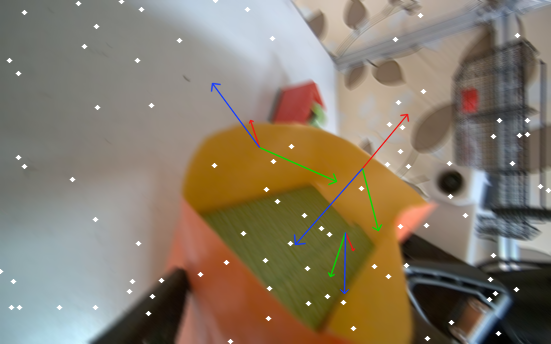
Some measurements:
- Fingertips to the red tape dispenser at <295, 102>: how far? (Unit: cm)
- About 26.4 centimeters.
